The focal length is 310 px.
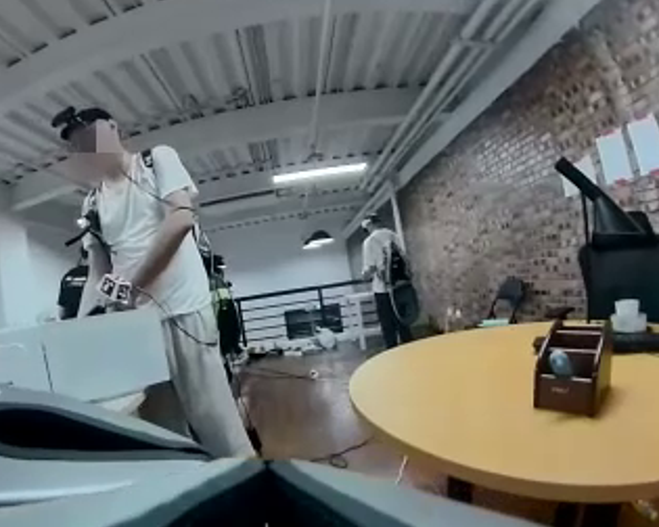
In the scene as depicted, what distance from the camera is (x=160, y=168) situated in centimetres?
109.1

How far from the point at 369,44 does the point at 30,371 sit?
329.8 cm

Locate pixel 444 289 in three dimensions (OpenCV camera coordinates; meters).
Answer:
(1.576, 0.336, 4.297)

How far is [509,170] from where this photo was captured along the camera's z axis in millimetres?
2733

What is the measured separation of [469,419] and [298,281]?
190.39 inches

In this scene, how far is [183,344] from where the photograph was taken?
1062 mm

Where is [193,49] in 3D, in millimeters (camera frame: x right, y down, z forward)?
(-1017, -1775, 2185)

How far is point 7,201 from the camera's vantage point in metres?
2.814

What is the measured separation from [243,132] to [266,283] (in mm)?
2617

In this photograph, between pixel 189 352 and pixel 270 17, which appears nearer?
pixel 189 352

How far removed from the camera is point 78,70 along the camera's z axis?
5.253ft

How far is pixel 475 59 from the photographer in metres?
2.399

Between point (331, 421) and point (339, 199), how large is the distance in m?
3.923

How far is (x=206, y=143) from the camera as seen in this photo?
319.6 centimetres

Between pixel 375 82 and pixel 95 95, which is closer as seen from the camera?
pixel 95 95

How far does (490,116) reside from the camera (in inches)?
111.62

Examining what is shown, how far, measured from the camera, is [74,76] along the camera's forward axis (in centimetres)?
163.6

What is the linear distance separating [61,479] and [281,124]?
11.859ft

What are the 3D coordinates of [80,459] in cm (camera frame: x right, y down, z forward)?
(-7.4, 5.9, 6.6)

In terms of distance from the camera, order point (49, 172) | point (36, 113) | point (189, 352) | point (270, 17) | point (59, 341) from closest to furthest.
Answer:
point (59, 341)
point (189, 352)
point (270, 17)
point (36, 113)
point (49, 172)

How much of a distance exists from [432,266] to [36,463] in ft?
15.811

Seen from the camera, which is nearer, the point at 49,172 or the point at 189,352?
the point at 189,352

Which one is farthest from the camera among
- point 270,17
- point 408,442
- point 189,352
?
point 270,17
